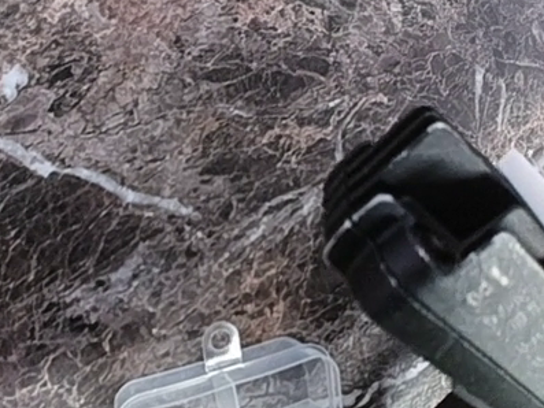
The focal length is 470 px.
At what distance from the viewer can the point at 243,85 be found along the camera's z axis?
13.5 centimetres

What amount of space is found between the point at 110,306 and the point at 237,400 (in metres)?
0.049

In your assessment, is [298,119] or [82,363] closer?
[82,363]

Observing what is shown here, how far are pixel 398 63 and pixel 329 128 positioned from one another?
0.131 feet

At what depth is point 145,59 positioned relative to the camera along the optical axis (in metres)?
0.122

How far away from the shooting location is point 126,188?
121 mm

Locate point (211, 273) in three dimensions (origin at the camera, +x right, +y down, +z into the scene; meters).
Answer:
(-0.017, 0.020, 0.131)

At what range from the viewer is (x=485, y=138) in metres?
0.182

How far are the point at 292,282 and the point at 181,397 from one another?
0.159ft

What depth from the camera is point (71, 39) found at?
11.3 centimetres

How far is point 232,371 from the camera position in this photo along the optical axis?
13.4 centimetres

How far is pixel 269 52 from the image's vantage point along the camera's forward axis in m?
0.138

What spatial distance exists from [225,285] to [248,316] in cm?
1.3

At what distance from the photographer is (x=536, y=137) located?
0.656 feet

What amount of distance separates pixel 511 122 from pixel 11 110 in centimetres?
19.3

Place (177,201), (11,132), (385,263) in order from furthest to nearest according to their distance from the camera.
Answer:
(177,201) > (11,132) > (385,263)

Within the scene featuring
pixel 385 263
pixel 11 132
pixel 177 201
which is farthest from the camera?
pixel 177 201

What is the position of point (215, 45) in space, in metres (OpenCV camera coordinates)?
(-0.016, -0.046, 0.131)

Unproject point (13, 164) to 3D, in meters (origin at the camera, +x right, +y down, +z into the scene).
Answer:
(-0.066, -0.011, 0.107)

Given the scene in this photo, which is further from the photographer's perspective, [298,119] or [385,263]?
[298,119]

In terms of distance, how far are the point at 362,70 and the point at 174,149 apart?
2.75 inches

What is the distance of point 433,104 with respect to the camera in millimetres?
168
